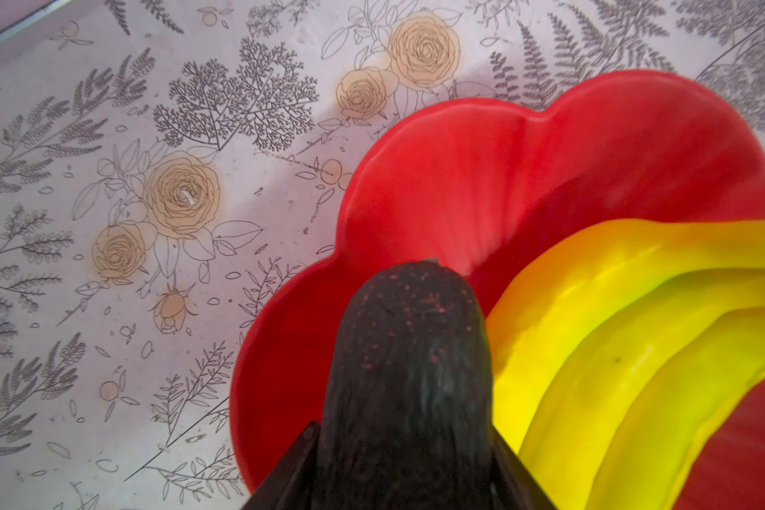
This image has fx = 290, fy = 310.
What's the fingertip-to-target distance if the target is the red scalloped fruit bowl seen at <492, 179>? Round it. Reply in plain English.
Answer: approx 10 centimeters
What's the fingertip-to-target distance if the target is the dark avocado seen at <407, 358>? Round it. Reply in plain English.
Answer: approx 4 centimeters
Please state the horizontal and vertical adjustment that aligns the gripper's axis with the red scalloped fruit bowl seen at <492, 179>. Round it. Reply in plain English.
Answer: Move the gripper 4 centimeters right and 6 centimeters up.
